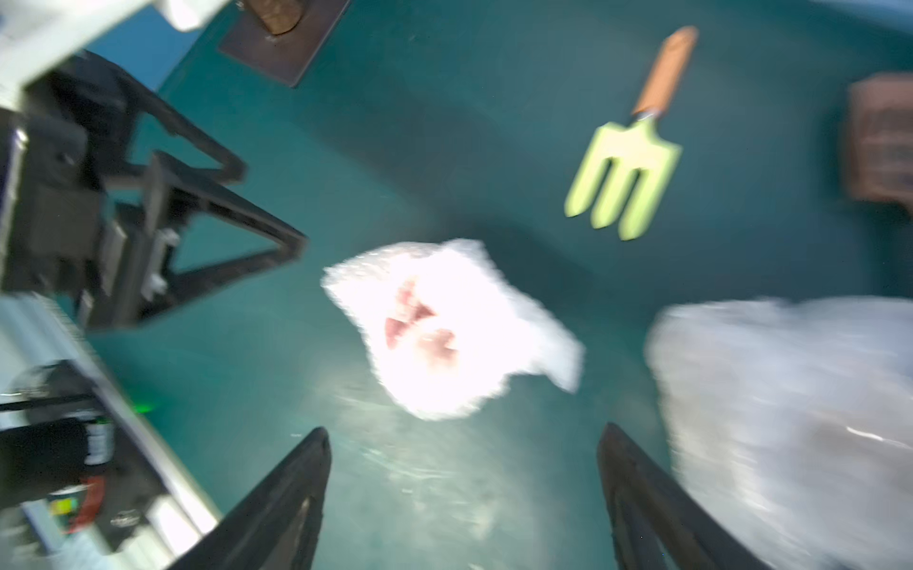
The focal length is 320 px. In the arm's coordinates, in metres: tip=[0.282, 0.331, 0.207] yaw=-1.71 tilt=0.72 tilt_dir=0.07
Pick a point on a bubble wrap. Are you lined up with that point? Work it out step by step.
Bubble wrap: pixel (454, 331)
Going straight down, the gripper lands at: (496, 392)
Offset right in the image ≈ -0.022 m
Offset up in the image ≈ 0.044 m
Image right, in the arm's axes = (cos(yaw), sin(yaw)) = (cos(-1.71), sin(-1.71)) = (-0.139, -0.990)
Image up, in the arm's axes = (-sin(yaw), cos(yaw)) = (0.990, -0.139)
Move = offset right × image right + offset up × image up = -0.022 × (-0.139, -0.990) + 0.044 × (0.990, -0.139) = (0.047, 0.016) m
Target = tip + move = (0.282, 0.331) + (0.047, 0.016) = (0.329, 0.347) m
Length of the move = √(0.047² + 0.016²) = 0.050 m
Lined up (within 0.02 m)? 0.050 ≥ 0.02, so no
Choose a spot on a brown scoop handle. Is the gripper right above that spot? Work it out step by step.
Brown scoop handle: pixel (676, 48)
Going straight down, the gripper lands at: (496, 392)
Offset right in the image ≈ 0.182 m
Offset up in the image ≈ 0.303 m
Image right, in the arm's axes = (cos(yaw), sin(yaw)) = (cos(-1.71), sin(-1.71)) = (-0.139, -0.990)
Image up, in the arm's axes = (-sin(yaw), cos(yaw)) = (0.990, -0.139)
Move = offset right × image right + offset up × image up = 0.182 × (-0.139, -0.990) + 0.303 × (0.990, -0.139) = (0.275, -0.222) m
Target = tip + move = (0.282, 0.331) + (0.275, -0.222) = (0.557, 0.109) m
Length of the move = √(0.275² + (-0.222)²) = 0.353 m
Lined up (within 0.02 m)? 0.353 ≥ 0.02, so no
